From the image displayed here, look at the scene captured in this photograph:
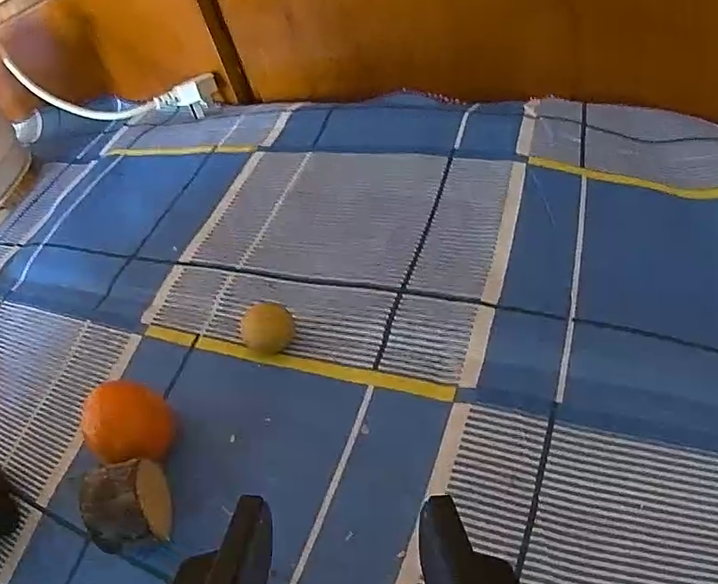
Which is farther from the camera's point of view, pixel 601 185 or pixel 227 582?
pixel 601 185

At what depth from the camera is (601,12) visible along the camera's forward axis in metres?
0.30

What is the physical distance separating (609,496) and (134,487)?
175mm

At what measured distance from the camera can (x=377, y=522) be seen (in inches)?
7.37

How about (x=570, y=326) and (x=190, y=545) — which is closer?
(x=190, y=545)

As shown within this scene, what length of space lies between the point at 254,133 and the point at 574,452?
307mm

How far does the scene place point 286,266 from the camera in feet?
0.94

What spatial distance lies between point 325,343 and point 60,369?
15.3 cm

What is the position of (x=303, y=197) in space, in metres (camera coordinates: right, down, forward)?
(-0.032, -0.057, 0.321)

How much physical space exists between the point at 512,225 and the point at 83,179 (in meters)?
0.34

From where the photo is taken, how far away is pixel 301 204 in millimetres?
317

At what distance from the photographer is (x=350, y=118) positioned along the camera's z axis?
1.203ft

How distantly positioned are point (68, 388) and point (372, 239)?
0.593 ft

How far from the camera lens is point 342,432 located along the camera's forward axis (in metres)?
0.22

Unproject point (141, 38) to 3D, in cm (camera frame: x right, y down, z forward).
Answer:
(-18.8, -23.0, 42.1)

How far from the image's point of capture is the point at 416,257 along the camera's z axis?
0.887ft

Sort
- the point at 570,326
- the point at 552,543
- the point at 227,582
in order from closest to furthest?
the point at 227,582
the point at 552,543
the point at 570,326

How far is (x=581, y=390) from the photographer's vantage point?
205mm

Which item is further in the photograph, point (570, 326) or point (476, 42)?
point (476, 42)

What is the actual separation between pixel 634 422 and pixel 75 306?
30.4cm

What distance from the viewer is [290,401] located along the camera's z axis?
23.0 cm

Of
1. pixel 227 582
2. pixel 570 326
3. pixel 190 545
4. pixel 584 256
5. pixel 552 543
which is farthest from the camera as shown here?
pixel 584 256

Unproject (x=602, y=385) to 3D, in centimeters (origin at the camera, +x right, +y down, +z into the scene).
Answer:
(9.9, 3.6, 20.4)
